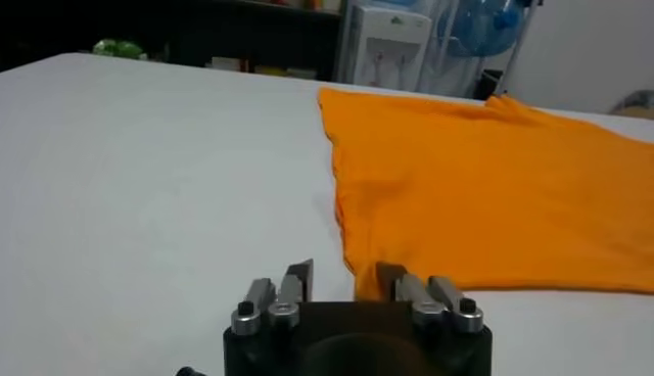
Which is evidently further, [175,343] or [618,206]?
[618,206]

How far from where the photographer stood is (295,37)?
168.2 cm

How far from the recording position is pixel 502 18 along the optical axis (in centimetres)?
128.0

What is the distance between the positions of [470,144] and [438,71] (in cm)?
155.5

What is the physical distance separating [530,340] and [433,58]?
1741mm

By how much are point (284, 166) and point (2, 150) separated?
0.855 feet

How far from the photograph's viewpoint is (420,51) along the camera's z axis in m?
1.437

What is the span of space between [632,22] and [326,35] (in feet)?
5.413

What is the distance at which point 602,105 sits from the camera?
6.674 feet

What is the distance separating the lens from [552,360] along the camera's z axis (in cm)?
19.4

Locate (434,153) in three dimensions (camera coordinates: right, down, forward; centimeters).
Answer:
(13.0, -4.6, 41.8)

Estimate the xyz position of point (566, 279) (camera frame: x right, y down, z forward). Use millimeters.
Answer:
(177, 66, 249)

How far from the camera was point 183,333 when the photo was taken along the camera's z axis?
7.11 inches

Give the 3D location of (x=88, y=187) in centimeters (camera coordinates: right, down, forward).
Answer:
(-20.3, -0.3, 27.9)

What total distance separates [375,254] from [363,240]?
0.015 meters

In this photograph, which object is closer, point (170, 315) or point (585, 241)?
point (170, 315)

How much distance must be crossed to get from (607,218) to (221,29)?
1.742 m

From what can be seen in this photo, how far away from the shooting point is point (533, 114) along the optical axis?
593 millimetres

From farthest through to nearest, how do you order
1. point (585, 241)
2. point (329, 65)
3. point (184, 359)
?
1. point (329, 65)
2. point (585, 241)
3. point (184, 359)

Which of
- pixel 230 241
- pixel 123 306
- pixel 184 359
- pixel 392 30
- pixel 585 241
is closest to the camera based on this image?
pixel 184 359

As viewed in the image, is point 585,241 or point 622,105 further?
point 622,105

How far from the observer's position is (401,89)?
153.3 cm

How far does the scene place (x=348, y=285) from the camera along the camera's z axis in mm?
224
